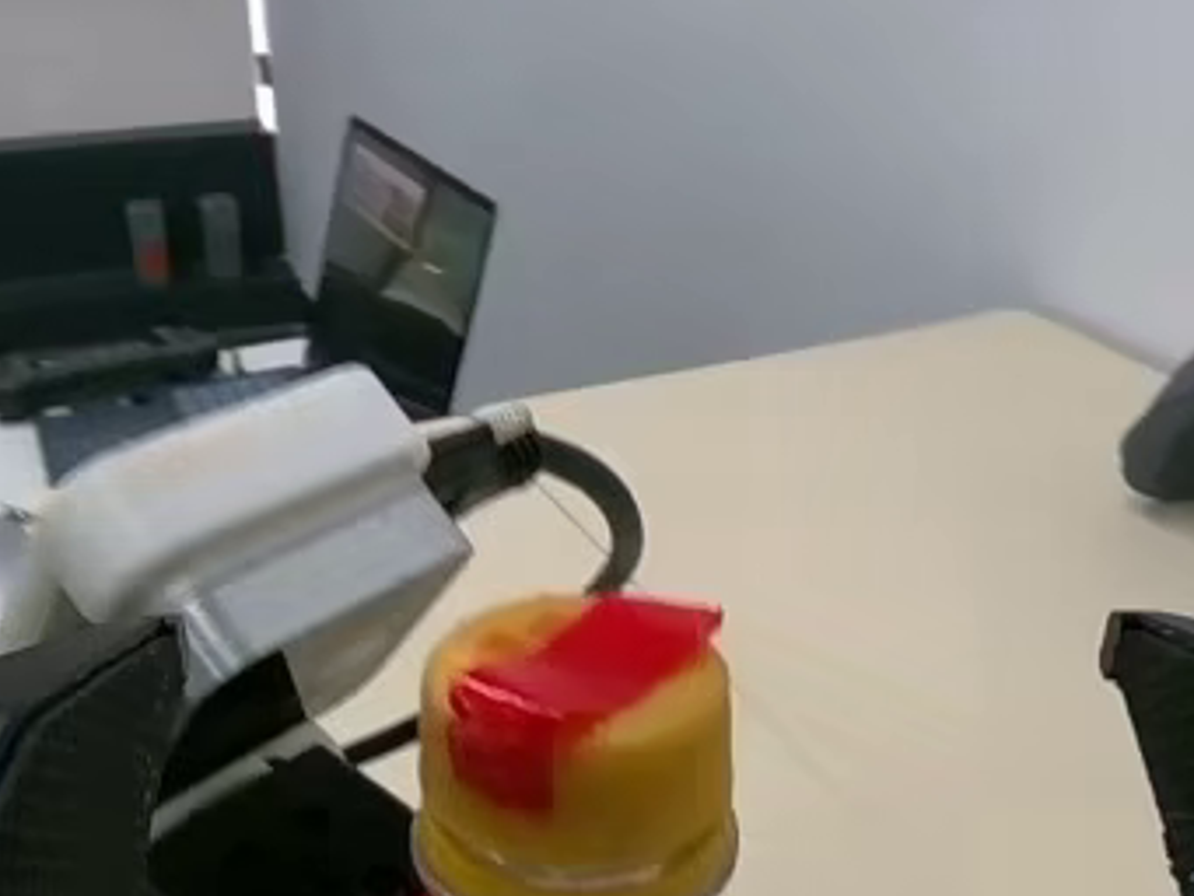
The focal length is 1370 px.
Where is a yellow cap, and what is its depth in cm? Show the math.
Location: (575, 824)
Endpoints: (421, 768), (730, 768)
Span in the image = 730 - 421 = 309 px
Physical span: about 2.9 cm
Depth = focal length * physical span / span in the image = 1370 * 2.9 / 309 = 12.9 cm
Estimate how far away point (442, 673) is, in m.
0.13
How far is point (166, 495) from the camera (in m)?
0.13
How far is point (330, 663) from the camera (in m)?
0.15
